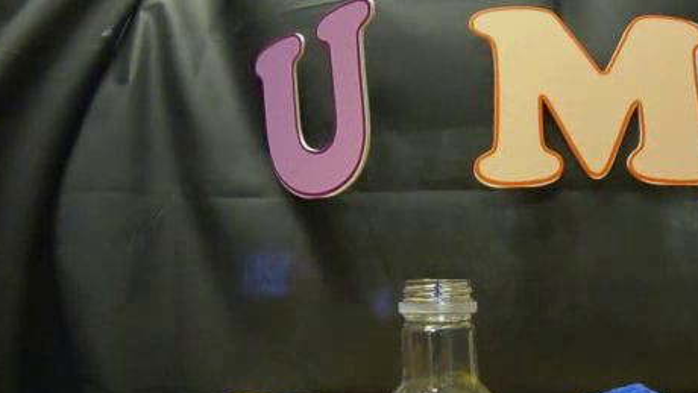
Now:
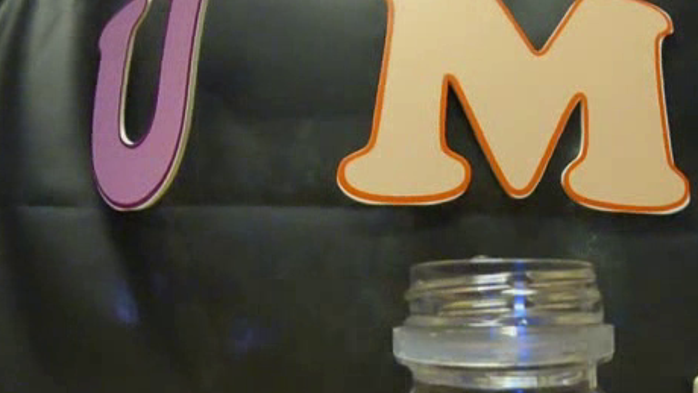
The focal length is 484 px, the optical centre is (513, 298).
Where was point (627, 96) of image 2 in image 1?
[673, 99]
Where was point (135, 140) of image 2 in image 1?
[318, 148]
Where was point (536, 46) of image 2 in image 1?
[601, 67]
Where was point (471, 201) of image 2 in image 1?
[564, 182]
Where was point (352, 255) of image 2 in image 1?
[485, 223]
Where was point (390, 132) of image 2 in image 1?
[507, 138]
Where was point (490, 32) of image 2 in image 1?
[567, 60]
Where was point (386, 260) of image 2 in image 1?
[508, 225]
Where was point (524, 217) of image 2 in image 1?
[602, 192]
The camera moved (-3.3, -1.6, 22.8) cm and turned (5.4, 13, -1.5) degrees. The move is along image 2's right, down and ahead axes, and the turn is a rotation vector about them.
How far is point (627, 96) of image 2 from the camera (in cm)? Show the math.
Same point in image 1: (673, 99)
Lens distortion: too large to triangulate
Depth ≈ 48.0 cm
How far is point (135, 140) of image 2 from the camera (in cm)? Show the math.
Same point in image 1: (318, 148)
Lens distortion: too large to triangulate
Depth ≈ 39.1 cm
